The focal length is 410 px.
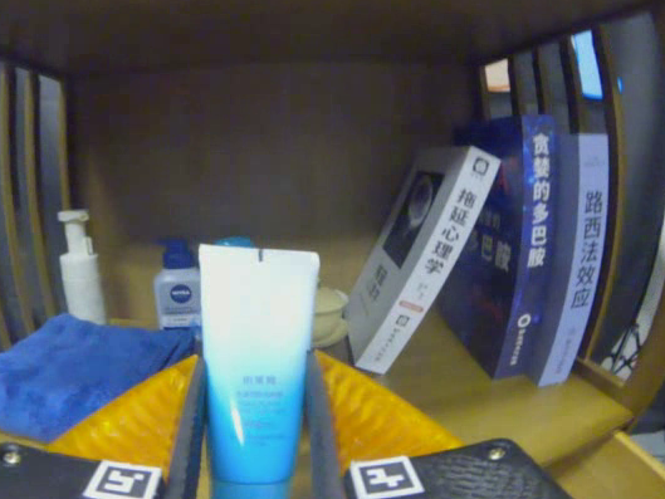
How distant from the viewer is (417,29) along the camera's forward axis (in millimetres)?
332

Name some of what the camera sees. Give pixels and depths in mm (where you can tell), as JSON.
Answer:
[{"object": "pale round jar", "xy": [331, 313], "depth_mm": 425}, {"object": "white pump bottle", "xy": [81, 270], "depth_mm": 368}, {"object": "folded blue cloth", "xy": [63, 375], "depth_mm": 249}, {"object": "wooden countertop", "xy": [516, 411], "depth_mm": 308}, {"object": "small blue-capped bottle", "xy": [177, 285], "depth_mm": 424}, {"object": "white-to-blue squeeze tube", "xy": [253, 367]}]

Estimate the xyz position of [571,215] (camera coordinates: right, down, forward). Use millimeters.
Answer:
(194, -24, 291)

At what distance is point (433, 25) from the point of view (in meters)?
0.320

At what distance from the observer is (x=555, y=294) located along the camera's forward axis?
0.316 metres

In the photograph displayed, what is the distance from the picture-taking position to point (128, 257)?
0.479 m

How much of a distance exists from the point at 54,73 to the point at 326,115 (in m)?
0.340

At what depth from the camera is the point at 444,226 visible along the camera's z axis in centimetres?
35.1

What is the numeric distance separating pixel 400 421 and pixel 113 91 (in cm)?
51.4

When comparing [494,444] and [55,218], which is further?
[55,218]

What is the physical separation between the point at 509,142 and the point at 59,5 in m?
0.377

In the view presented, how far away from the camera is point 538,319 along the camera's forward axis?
1.100 ft

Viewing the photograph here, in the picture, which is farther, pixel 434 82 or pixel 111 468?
pixel 434 82

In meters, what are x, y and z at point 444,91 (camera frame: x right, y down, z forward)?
(0.156, -0.232, 0.495)

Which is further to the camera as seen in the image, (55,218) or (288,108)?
(288,108)

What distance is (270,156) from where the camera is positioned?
480mm

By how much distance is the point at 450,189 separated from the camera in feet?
1.143

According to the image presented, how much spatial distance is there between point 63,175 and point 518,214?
48.6cm
